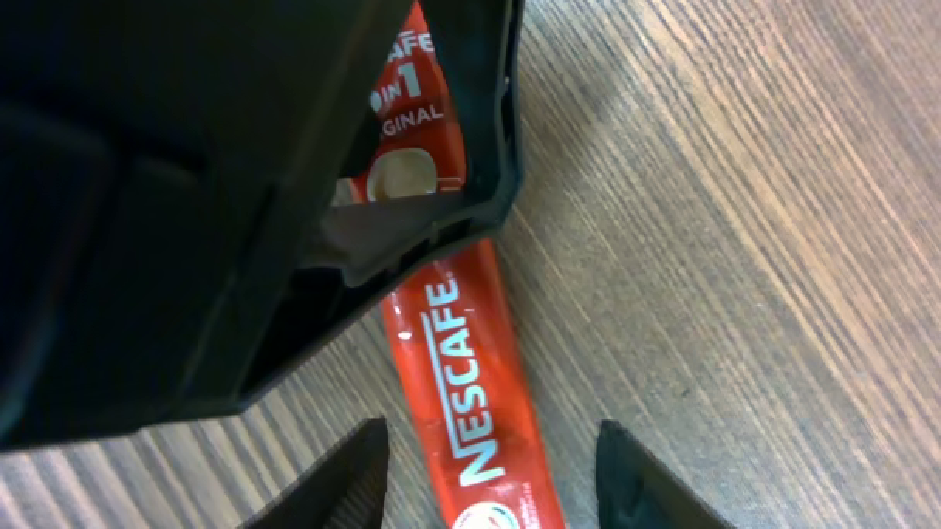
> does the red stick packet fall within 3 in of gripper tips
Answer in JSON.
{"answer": true}
